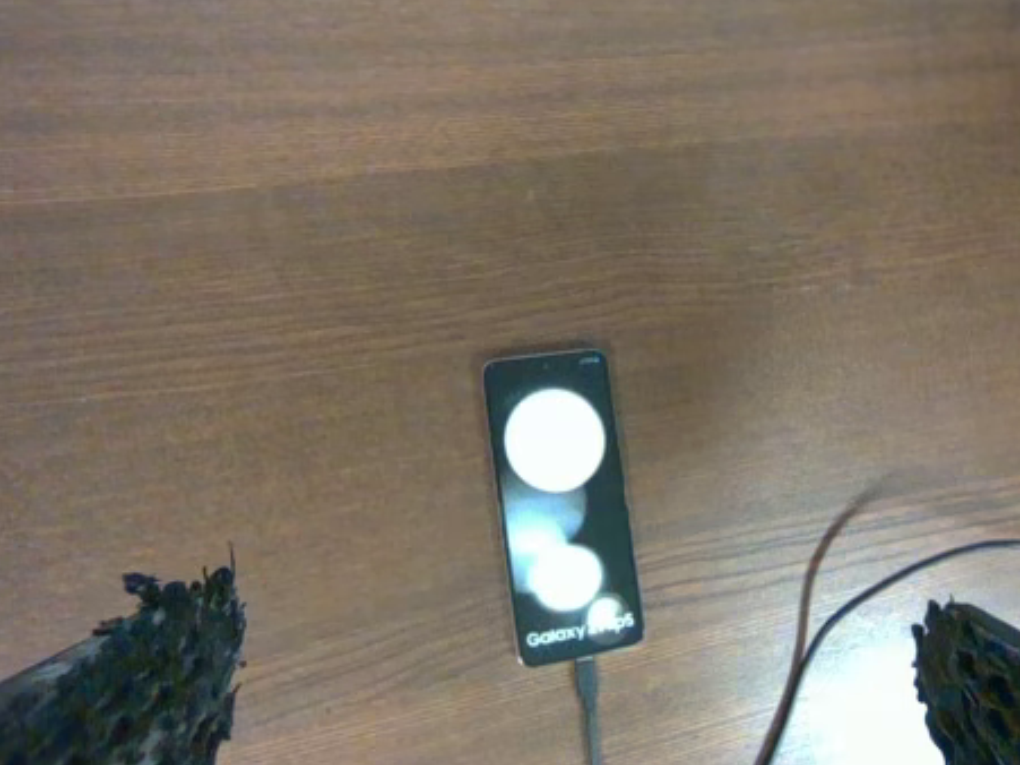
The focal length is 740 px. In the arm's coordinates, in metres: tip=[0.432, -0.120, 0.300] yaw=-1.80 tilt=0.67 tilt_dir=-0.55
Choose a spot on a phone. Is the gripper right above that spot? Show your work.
Phone: pixel (550, 388)
Going straight down, the gripper lands at: (454, 536)
Error right in the picture ≈ 0.049 m
Error up in the picture ≈ 0.080 m
Picture right, in the arm's axes = (cos(yaw), sin(yaw)) = (cos(-1.80), sin(-1.80)) = (-0.227, -0.974)
Picture up, in the arm's axes = (-sin(yaw), cos(yaw)) = (0.974, -0.227)
Move = error right * picture right + error up * picture up = 0.049 * (-0.227, -0.974) + 0.080 * (0.974, -0.227) = (0.067, -0.066) m
New position = tip + move = (0.432, -0.120) + (0.067, -0.066) = (0.499, -0.186) m
Length of the move = sqrt(0.067^2 + (-0.066)^2) = 0.094 m
Lined up (within 0.02 m)? 0.094 >= 0.02, so no
